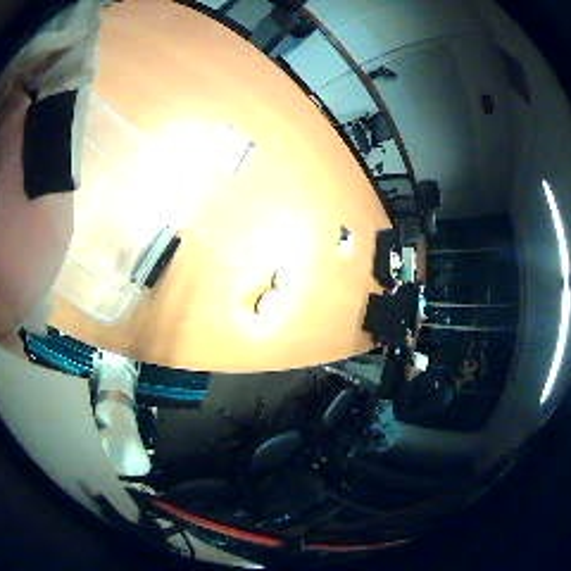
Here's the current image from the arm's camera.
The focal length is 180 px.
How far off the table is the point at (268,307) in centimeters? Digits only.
7.4
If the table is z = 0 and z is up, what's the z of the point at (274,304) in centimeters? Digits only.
8.1
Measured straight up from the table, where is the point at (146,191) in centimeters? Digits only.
1.6
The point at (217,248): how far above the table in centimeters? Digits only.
0.0
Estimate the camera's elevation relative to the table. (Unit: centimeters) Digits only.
50.8
